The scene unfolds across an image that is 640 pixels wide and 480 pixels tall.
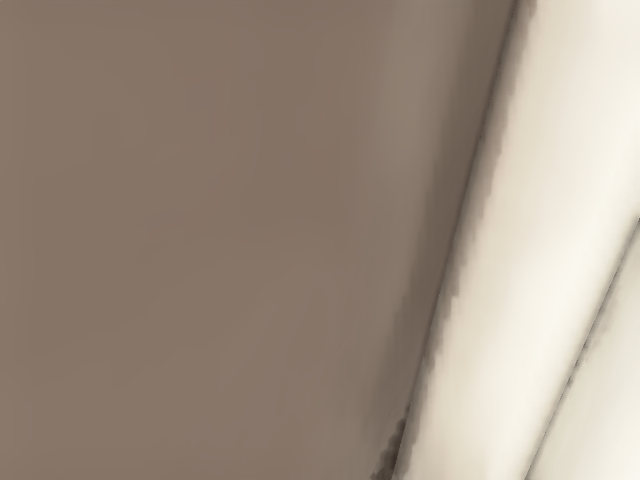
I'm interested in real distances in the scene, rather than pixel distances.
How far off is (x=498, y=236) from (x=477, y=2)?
14.21 inches

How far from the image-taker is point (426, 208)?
0.51 meters

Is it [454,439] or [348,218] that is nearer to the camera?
[348,218]

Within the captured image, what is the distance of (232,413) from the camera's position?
24.5 centimetres

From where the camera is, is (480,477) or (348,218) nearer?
(348,218)

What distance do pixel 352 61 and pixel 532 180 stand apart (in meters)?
0.50

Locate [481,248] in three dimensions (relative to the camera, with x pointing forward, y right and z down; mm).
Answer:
(748, 218, 11)

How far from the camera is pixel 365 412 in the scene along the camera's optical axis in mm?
550

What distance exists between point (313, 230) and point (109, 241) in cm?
13.6

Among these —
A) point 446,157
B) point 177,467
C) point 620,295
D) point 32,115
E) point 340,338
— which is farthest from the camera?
point 620,295

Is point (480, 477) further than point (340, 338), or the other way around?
point (480, 477)

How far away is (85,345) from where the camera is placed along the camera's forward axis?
143 mm

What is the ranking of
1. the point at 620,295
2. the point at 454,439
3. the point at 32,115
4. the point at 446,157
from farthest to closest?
1. the point at 454,439
2. the point at 620,295
3. the point at 446,157
4. the point at 32,115

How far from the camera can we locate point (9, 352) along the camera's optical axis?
121 mm

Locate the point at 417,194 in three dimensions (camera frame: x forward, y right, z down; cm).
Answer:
(45.7, 8.0, -3.8)

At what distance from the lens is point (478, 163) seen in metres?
0.70

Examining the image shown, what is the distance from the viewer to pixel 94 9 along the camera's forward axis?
11.4 centimetres

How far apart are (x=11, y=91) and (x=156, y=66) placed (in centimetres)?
4.0

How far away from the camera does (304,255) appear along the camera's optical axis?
0.27 meters

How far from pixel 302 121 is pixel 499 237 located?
0.57 meters

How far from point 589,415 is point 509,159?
0.31m

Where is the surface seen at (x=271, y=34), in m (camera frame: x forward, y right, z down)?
(0.178, -0.016, -0.066)

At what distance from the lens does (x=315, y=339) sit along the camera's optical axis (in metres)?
0.32
